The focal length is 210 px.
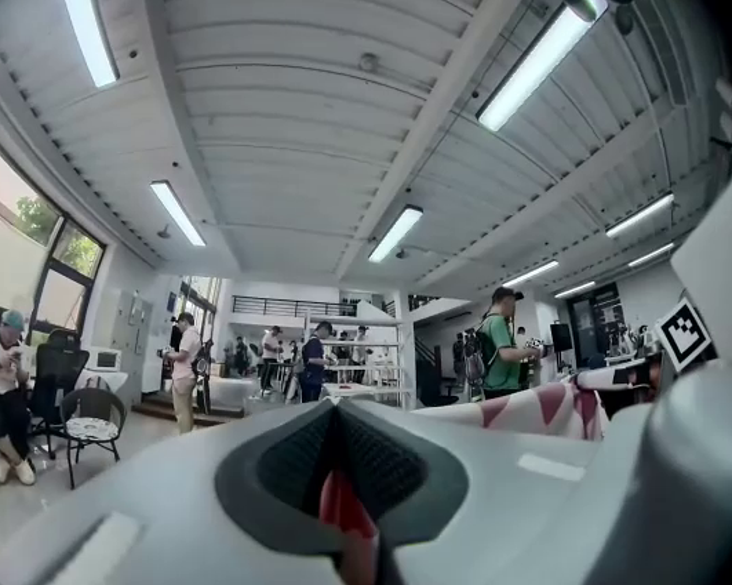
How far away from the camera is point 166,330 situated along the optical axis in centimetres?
341.2

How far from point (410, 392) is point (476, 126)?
4.031 metres

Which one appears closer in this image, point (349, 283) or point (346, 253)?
point (346, 253)

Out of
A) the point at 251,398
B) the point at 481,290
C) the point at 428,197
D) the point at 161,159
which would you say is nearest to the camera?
the point at 161,159

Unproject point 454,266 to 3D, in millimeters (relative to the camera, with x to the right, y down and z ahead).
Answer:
(1704, -492, 3935)

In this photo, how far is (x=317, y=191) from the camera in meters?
2.175

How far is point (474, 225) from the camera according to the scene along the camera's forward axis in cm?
292.4

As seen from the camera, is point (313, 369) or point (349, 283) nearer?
point (313, 369)

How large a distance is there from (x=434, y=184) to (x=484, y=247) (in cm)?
164.8

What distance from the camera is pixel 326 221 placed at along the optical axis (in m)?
2.718

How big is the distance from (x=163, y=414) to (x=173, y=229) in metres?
3.022

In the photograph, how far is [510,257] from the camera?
12.536 ft

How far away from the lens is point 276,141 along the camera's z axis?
1.511 m

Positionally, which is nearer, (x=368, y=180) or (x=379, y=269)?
(x=368, y=180)

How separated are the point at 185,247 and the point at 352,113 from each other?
3.496m

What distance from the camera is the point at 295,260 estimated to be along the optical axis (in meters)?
3.728

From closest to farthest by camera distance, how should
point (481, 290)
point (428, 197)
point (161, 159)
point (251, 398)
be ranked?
point (161, 159) → point (428, 197) → point (251, 398) → point (481, 290)

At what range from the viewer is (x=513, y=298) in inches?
66.07

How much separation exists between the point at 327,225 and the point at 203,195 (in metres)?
1.613

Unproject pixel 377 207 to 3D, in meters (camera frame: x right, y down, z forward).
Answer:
(0.143, -0.985, 2.344)

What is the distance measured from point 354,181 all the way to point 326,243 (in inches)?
52.80

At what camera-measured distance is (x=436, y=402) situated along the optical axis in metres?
3.429

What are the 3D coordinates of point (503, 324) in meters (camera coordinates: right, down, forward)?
(1.088, 0.244, 1.514)
